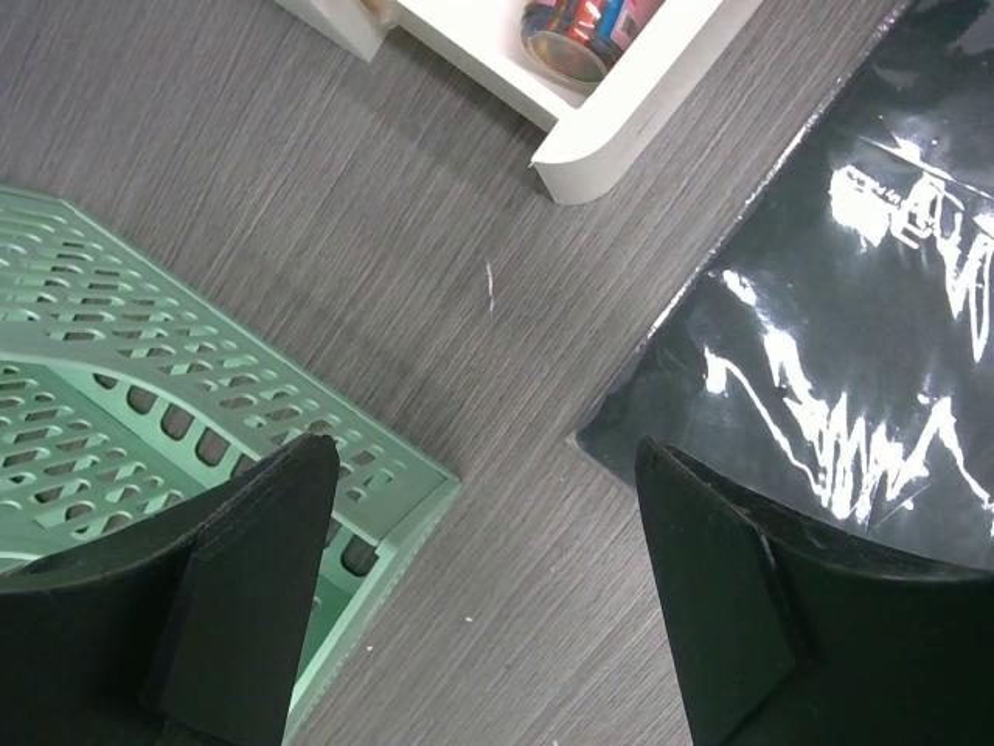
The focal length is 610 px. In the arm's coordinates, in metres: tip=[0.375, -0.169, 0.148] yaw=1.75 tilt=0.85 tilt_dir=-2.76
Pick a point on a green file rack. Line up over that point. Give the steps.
Green file rack: at (125, 404)
Spot straight below the gripper: (550, 402)
Error right in the image ~ -0.221 m
Error up in the image ~ -0.006 m
Image right, in the arm's axes = (cos(yaw), sin(yaw)) = (cos(1.75), sin(1.75)) = (-0.178, 0.984)
Image up, in the arm's axes = (-sin(yaw), cos(yaw)) = (-0.984, -0.178)
Move = error right * image right + error up * image up = -0.221 * (-0.178, 0.984) + (-0.006) * (-0.984, -0.178) = (0.045, -0.216) m
Goal = tip + move = (0.375, -0.169) + (0.045, -0.216) = (0.420, -0.385) m
Length of the move = sqrt(0.045**2 + (-0.216)**2) = 0.221 m
Lined up already (within 0.02 m)? 0.221 >= 0.02, so no
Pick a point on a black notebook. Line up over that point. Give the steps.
Black notebook: at (839, 358)
Spot straight below the gripper: (550, 402)
Error right in the image ~ 0.120 m
Error up in the image ~ 0.021 m
Image right, in the arm's axes = (cos(yaw), sin(yaw)) = (cos(1.75), sin(1.75)) = (-0.178, 0.984)
Image up, in the arm's axes = (-sin(yaw), cos(yaw)) = (-0.984, -0.178)
Move = error right * image right + error up * image up = 0.120 * (-0.178, 0.984) + 0.021 * (-0.984, -0.178) = (-0.042, 0.114) m
Goal = tip + move = (0.375, -0.169) + (-0.042, 0.114) = (0.333, -0.055) m
Length of the move = sqrt((-0.042)**2 + 0.114**2) = 0.121 m
Lined up already (within 0.02 m)? 0.121 >= 0.02, so no
